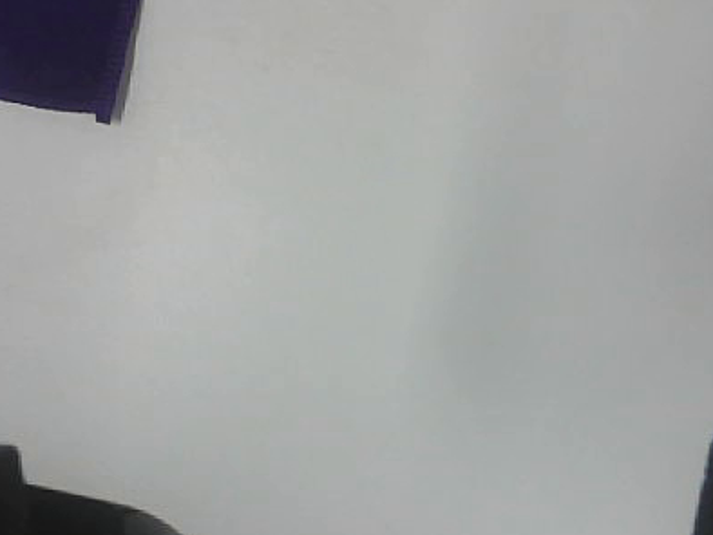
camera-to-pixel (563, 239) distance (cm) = 33
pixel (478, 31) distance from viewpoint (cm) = 33
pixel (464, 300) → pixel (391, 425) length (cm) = 5
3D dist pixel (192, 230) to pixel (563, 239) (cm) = 14
